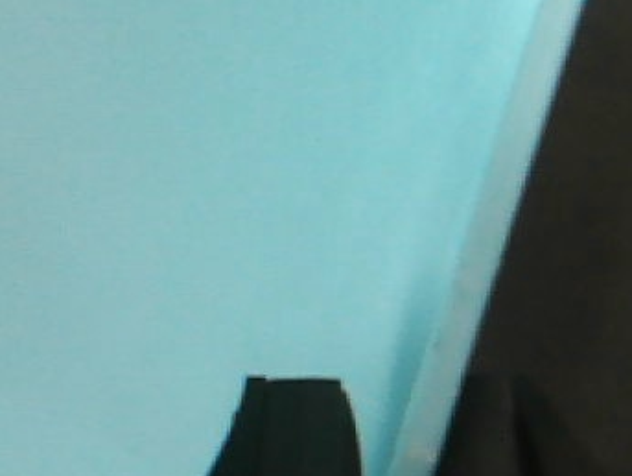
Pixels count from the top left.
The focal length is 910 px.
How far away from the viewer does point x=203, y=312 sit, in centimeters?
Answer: 21.4
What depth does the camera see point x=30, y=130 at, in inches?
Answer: 8.7
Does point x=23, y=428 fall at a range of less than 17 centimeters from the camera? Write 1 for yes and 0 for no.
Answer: 0
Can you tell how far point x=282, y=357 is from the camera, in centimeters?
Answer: 20.9
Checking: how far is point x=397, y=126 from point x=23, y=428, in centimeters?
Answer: 11.3
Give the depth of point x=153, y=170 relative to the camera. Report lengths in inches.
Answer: 8.4
